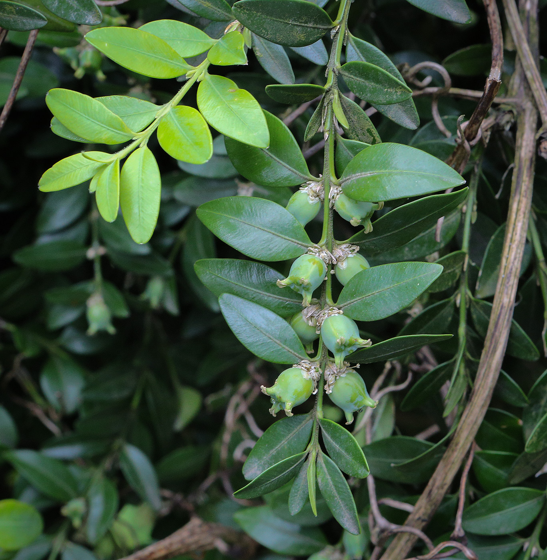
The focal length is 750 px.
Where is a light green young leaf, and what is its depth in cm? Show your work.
Position in the image: (139, 51)
Edges: (88, 32), (188, 69)
Span in the image = sqrt((188 - 88)^2 + (69 - 32)^2) = 107 px
Real span ≈ 2.0 cm
Depth = focal length * real span / span in the image = 750 * 2.0 / 107 = 14.0 cm
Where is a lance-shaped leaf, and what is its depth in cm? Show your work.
Position in the image: (395, 173)
Edges: (342, 175), (457, 172)
Span in the image = sqrt((457 - 342)^2 + (175 - 172)^2) = 115 px
Real span ≈ 2.0 cm
Depth = focal length * real span / span in the image = 750 * 2.0 / 115 = 13.0 cm
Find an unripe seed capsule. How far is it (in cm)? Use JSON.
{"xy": [305, 276], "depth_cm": 13.5}
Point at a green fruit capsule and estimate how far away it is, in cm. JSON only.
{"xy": [351, 394], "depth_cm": 13.9}
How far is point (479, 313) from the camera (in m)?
0.169
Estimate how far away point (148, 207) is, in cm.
13.7
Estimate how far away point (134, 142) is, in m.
0.143
